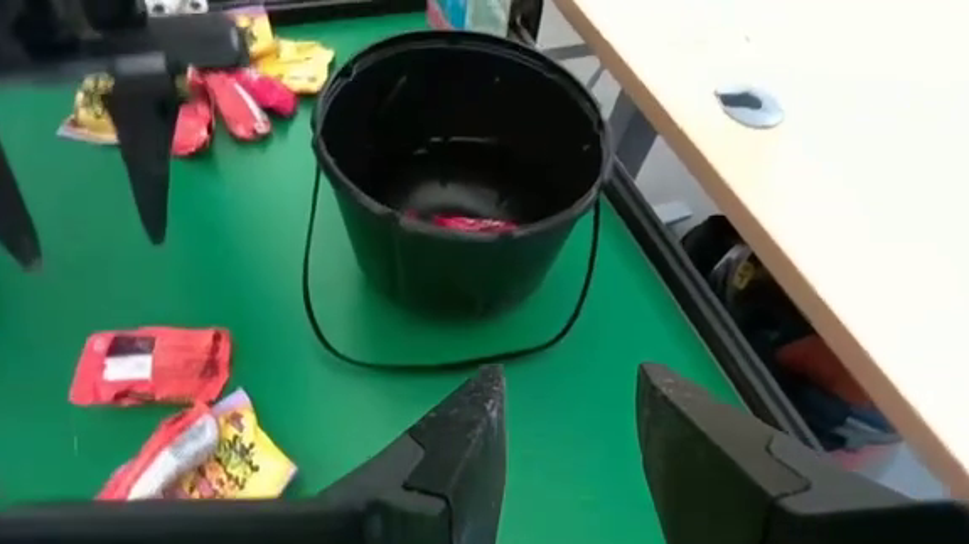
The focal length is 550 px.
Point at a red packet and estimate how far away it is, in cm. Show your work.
Location: (145, 364)
Opposite edges: (149, 327), (149, 401)
Apparent span = 401 - 327 = 74 px
Physical span ~ 4.6 cm
Depth = focal length * physical span / apparent span = 550 * 4.6 / 74 = 34.2 cm
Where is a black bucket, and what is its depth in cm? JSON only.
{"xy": [460, 133], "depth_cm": 42.7}
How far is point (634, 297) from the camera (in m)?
0.443
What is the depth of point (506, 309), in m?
0.404
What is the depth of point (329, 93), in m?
0.321
